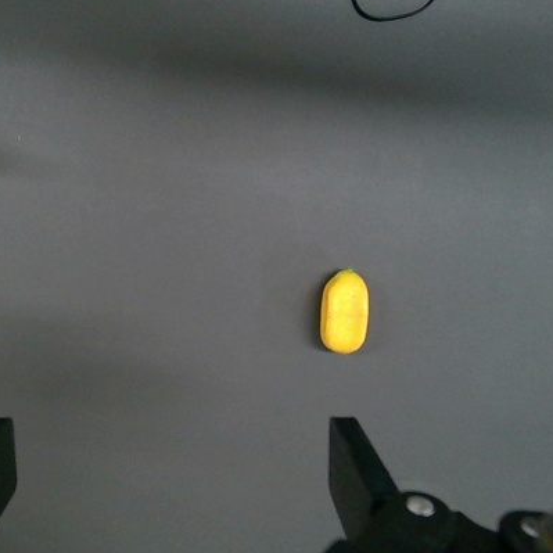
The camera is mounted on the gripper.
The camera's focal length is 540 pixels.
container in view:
Nope
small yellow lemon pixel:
(x=344, y=311)
